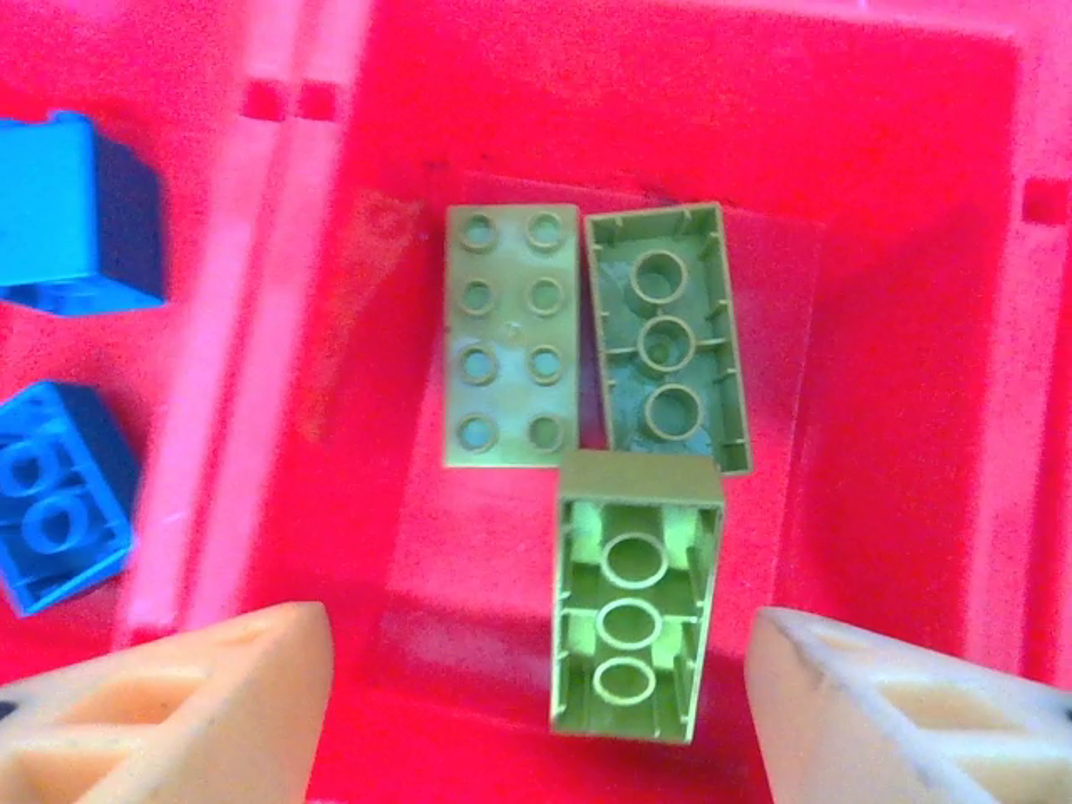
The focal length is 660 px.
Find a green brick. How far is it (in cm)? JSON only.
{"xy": [642, 515], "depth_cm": 13.3}
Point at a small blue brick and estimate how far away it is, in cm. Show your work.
Position in the image: (69, 468)
Edge pixels: (69, 386), (69, 595)
Span in pixels = 595 - 386 = 209 px
Real span ≈ 5.2 cm
Distance from the camera = focal length · real span / span in pixels = 660 · 5.2 / 209 = 16.4 cm
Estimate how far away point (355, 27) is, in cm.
10.8
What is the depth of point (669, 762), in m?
0.16
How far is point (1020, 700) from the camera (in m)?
0.07
